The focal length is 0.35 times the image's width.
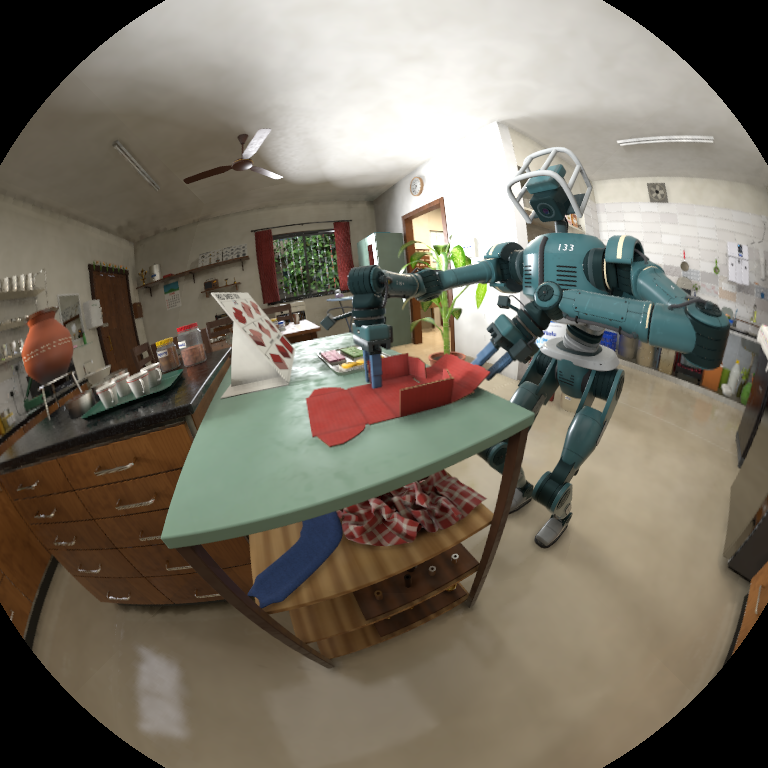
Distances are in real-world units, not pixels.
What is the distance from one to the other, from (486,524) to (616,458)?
4.692 ft

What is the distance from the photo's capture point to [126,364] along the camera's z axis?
2.58 meters

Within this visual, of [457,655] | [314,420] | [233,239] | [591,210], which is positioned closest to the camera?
[314,420]

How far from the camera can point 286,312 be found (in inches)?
155.07

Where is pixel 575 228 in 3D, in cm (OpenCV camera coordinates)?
(244.2, -198.3, 236.5)

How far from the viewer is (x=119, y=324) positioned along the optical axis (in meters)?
2.43

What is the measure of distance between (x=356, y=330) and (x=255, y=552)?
0.55m

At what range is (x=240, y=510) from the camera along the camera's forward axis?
25.3 cm

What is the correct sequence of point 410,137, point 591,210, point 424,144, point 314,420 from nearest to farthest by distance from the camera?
point 314,420, point 410,137, point 424,144, point 591,210

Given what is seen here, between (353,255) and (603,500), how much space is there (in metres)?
4.94

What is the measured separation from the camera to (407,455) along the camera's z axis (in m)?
0.34

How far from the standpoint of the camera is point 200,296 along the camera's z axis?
3602 mm

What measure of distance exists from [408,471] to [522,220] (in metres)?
2.69

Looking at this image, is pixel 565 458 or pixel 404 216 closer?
pixel 565 458

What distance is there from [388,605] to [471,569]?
0.25m

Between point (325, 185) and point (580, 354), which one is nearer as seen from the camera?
point (580, 354)

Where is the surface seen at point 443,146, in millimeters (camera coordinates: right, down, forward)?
(704, -2810, 2209)

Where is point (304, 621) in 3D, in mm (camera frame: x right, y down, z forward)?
(-207, 619, 476)

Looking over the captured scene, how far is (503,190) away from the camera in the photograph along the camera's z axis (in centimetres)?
189.8

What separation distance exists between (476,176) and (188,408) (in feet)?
10.21

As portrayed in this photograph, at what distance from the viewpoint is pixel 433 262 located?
5.20m

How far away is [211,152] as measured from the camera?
4.941ft
